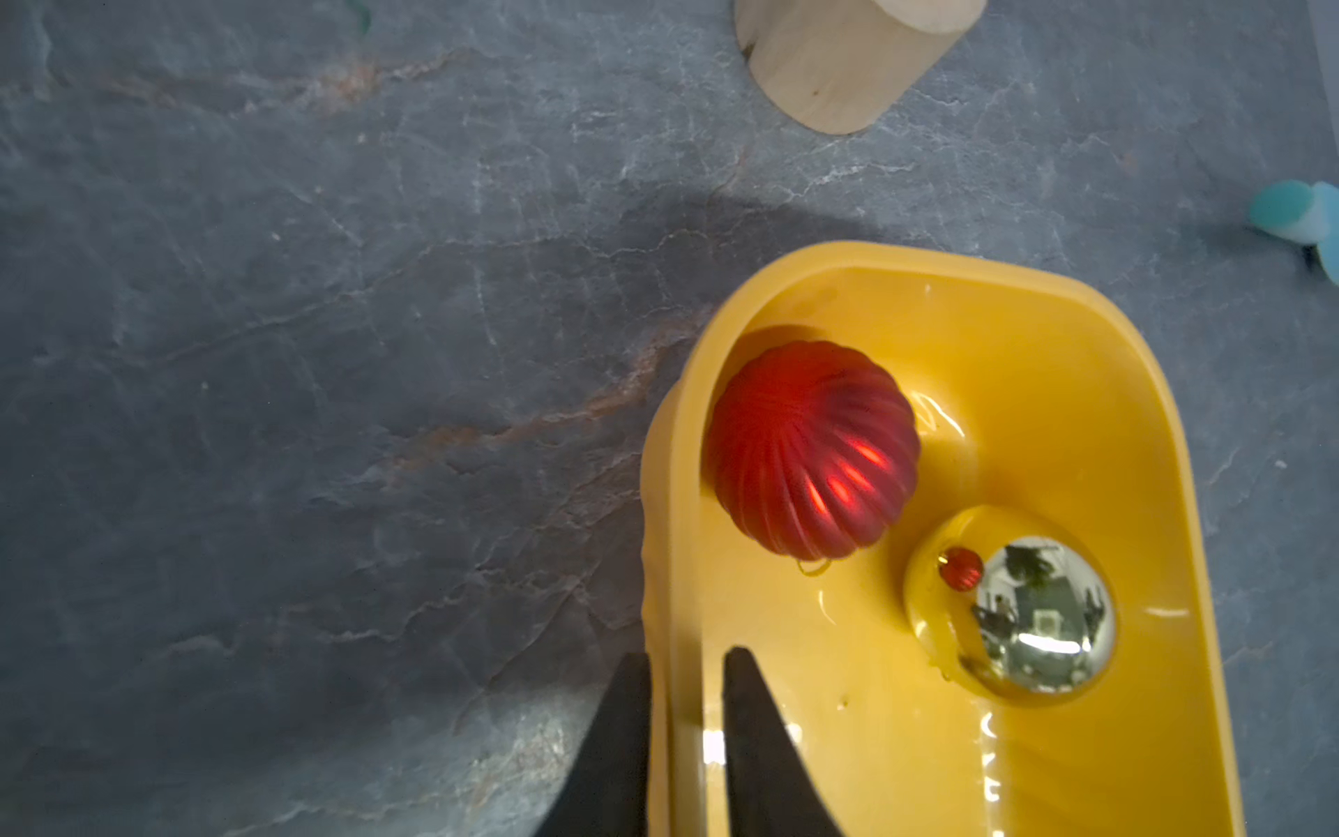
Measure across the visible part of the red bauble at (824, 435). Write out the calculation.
True size ≈ 5.4 cm
Opposite edges: (749, 535), (877, 365)
Apparent size = √((877 − 749)² + (535 − 365)²) = 213 px
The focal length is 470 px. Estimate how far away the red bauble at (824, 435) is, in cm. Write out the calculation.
Distance from the camera = focal length × true size / apparent size = 470 × 5.4 / 213 = 11.9 cm
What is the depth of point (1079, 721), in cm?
15.2
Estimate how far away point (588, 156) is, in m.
0.154
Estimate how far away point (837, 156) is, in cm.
19.2
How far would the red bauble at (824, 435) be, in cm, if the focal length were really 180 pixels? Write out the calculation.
Distance from the camera = focal length × true size / apparent size = 180 × 5.4 / 213 = 4.6 cm
